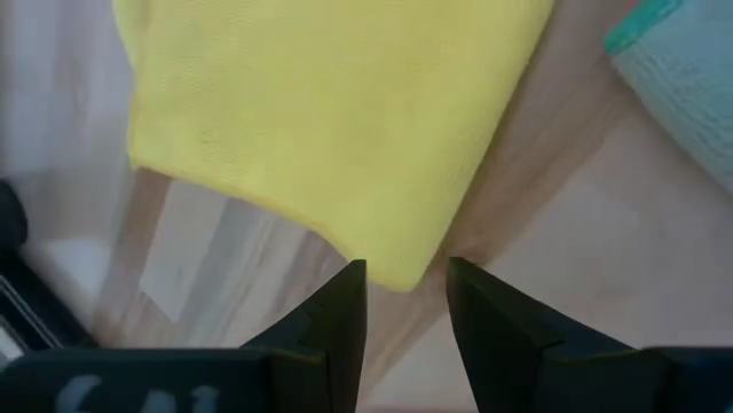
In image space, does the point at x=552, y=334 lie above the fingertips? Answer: no
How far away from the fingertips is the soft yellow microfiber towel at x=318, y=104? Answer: 9.2 centimeters
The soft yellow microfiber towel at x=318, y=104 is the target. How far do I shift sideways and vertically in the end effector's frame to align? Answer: 3.3 centimeters left, then 4.3 centimeters up
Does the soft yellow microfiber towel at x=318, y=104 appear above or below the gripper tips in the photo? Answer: above
